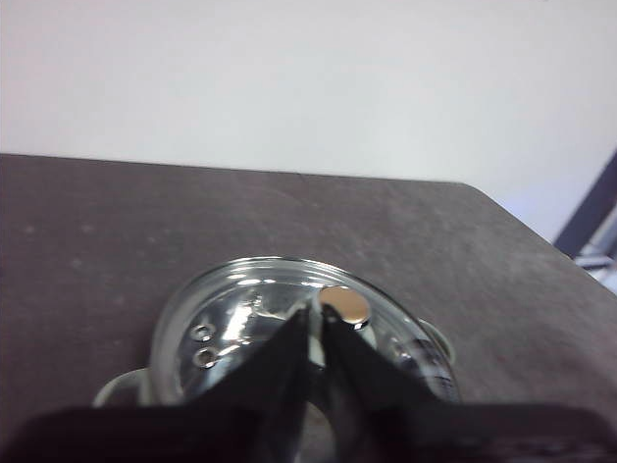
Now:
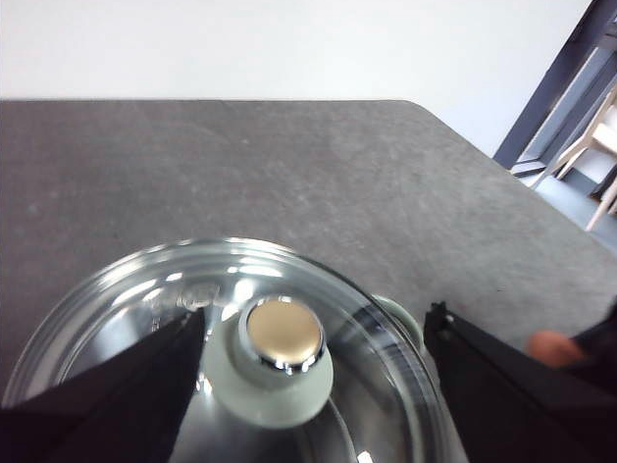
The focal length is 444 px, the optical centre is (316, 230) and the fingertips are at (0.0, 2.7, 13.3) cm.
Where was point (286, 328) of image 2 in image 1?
[344, 303]
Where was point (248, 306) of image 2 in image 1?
[319, 289]
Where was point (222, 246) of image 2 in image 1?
[299, 265]
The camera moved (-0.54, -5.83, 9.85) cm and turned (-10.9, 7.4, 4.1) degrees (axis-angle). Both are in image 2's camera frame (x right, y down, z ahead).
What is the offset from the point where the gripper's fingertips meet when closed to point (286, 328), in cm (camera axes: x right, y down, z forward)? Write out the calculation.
Same point in image 1: (344, 303)
Lens distortion: small
Corrected for the turn = (344, 303) rotated by (10.9, -7.4, -4.1) degrees = (289, 218)
Shift in y = 218 − 328 = -110 px
Pixels from centre = 218 − 230 = -12 px
Depth = (focal length × move down − pixels from centre × move ahead) ÷ shift = (444 × (-5.83) − (-12) × 9.85) ÷ (-110) = (-2588.52 − (-118.2)) ÷ (-110) = -2470.32 ÷ (-110) = 22.5 cm
Right of the camera = (x − centre x) × depth ÷ focal length = (286 − 316) × 22.5 ÷ 444 = -1.5 cm
Down from the camera = (y − centre y) × depth ÷ focal length = (328 − 230) × 22.5 ÷ 444 = 5.0 cm
From the fingertips = (right, down, depth) − fingertips = (-1.5, 5.0, 22.5) − (0.0, 2.7, 13.3) = (-1.5, 2.3, 9.2) cm
Between the fingers? no
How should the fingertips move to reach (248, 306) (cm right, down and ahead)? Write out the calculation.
Same point in image 1: (319, 289)
Lens distortion: small
Corrected for the turn = (319, 289) rotated by (10.9, -7.4, -4.1) degrees = (263, 206)
Shift in y = 206 − 306 = -100 px
Pixels from centre = 206 − 230 = -24 px
Depth = (focal length × move down − pixels from centre × move ahead) ÷ shift = (444 × (-5.83) − (-24) × 9.85) ÷ (-100) = (-2588.52 − (-236.4)) ÷ (-100) = -2352.12 ÷ (-100) = 23.5 cm
Right of the camera = (x − centre x) × depth ÷ focal length = (248 − 316) × 23.5 ÷ 444 = -3.6 cm
Down from the camera = (y − centre y) × depth ÷ focal length = (306 − 230) × 23.5 ÷ 444 = 4.0 cm
From the fingertips = (right, down, depth) − fingertips = (-3.6, 4.0, 23.5) − (0.0, 2.7, 13.3) = (-3.6, 1.3, 10.2) cm
Between the fingers? no
